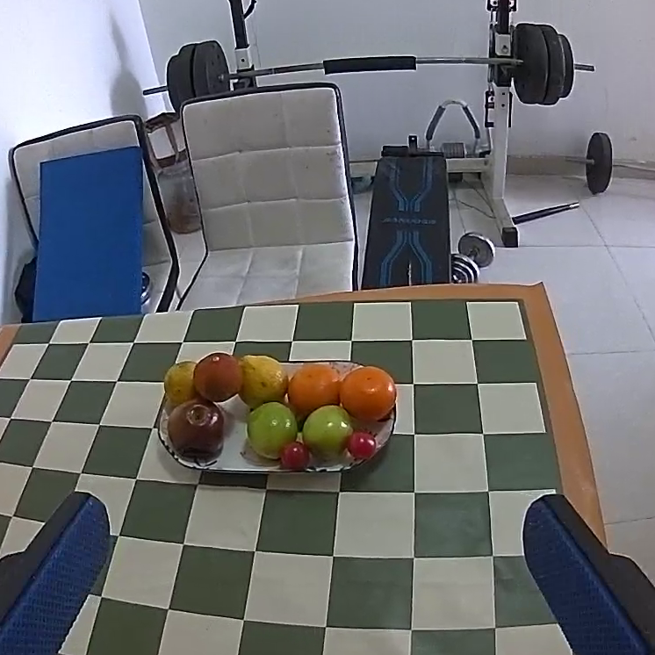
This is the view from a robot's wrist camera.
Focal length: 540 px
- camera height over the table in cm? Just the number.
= 51.6
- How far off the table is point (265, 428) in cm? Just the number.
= 5.2
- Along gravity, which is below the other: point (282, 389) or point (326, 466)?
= point (326, 466)
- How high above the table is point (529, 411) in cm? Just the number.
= 0.0
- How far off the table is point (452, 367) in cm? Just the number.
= 0.0
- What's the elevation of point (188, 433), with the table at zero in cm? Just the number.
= 5.5
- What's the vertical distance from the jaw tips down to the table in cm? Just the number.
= 39.8
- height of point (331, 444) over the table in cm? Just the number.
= 4.5
